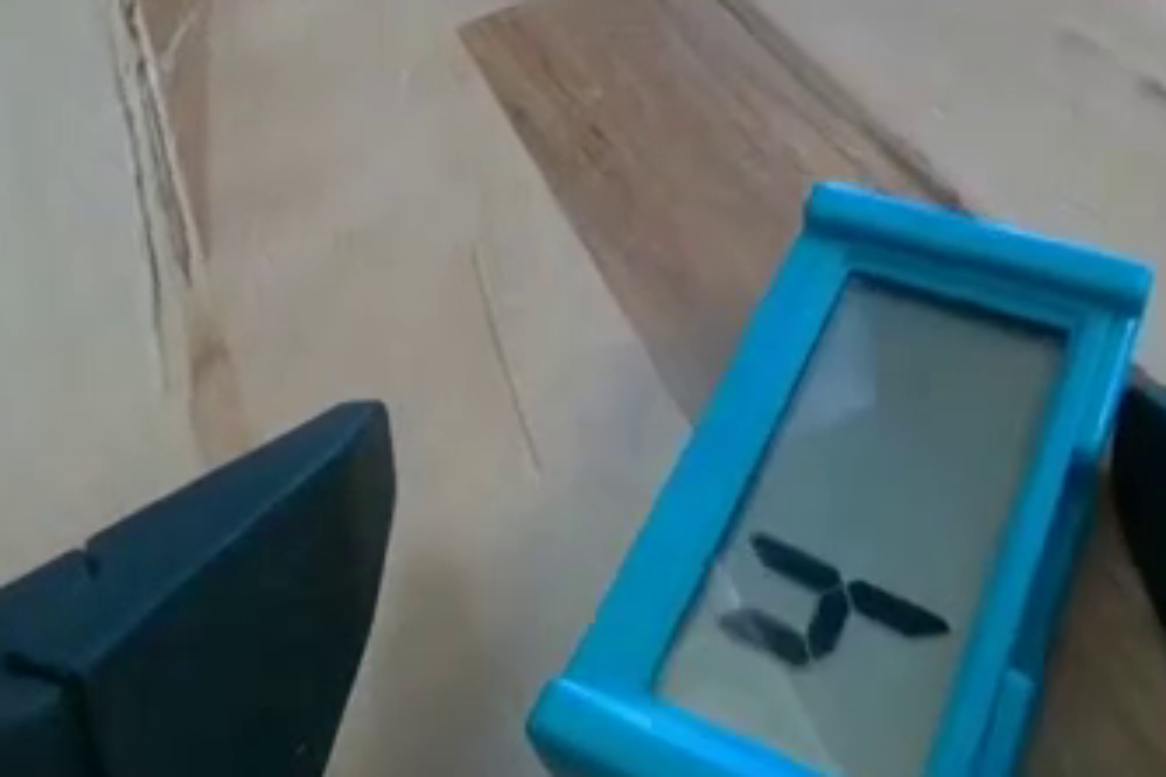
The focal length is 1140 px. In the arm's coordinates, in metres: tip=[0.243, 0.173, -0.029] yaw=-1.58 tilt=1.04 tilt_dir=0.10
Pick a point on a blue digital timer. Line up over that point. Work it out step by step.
Blue digital timer: pixel (880, 533)
Where the gripper would land: (784, 439)
Gap right in the picture: about 0.008 m
Gap up in the picture: about -0.014 m
Picture right, in the arm's axes = (cos(yaw), sin(yaw)) = (cos(-1.58), sin(-1.58)) = (-0.009, -1.000)
Picture up, in the arm's axes = (-sin(yaw), cos(yaw)) = (1.000, -0.009)
Move = gap right * picture right + gap up * picture up = 0.008 * (-0.009, -1.000) + (-0.014) * (1.000, -0.009) = (-0.014, -0.008) m
Goal = tip + move = (0.243, 0.173) + (-0.014, -0.008) = (0.229, 0.165) m
Distance to move = sqrt((-0.014)^2 + (-0.008)^2) = 0.016 m
Lined up before the move (within 0.02 m)? 0.016 < 0.02, so yes
